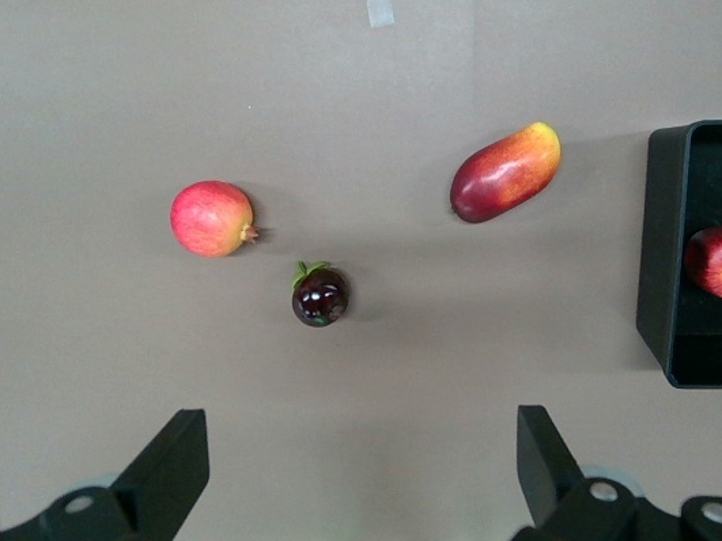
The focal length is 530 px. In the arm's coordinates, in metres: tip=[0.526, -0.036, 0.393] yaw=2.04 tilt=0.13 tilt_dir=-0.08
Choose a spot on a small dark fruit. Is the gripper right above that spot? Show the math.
Small dark fruit: at (320, 288)
Spot straight below the gripper: (414, 204)
Gap right in the image ≈ -0.095 m
Gap up in the image ≈ -0.076 m
Image right, in the arm's axes = (cos(yaw), sin(yaw)) = (cos(2.04), sin(2.04)) = (-0.452, 0.892)
Image up, in the arm's axes = (-sin(yaw), cos(yaw)) = (-0.892, -0.452)
Move = gap right · image right + gap up · image up = -0.095 · (-0.452, 0.892) + (-0.076) · (-0.892, -0.452) = (0.111, -0.050) m
Target = tip + move = (0.526, -0.036) + (0.111, -0.050) = (0.637, -0.086) m
Distance to move = √(0.111² + (-0.050)²) = 0.122 m
Lined up (within 0.02 m)? 0.122 ≥ 0.02, so no
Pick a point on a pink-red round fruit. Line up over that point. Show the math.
Pink-red round fruit: at (211, 214)
Spot straight below the gripper: (414, 204)
Gap right in the image ≈ -0.191 m
Gap up in the image ≈ 0.004 m
Image right, in the arm's axes = (cos(yaw), sin(yaw)) = (cos(2.04), sin(2.04)) = (-0.452, 0.892)
Image up, in the arm's axes = (-sin(yaw), cos(yaw)) = (-0.892, -0.452)
Move = gap right · image right + gap up · image up = -0.191 · (-0.452, 0.892) + 0.004 · (-0.892, -0.452) = (0.083, -0.172) m
Target = tip + move = (0.526, -0.036) + (0.083, -0.172) = (0.609, -0.208) m
Distance to move = √(0.083² + (-0.172)²) = 0.191 m
Lined up before the move (within 0.02 m)? 0.191 ≥ 0.02, so no
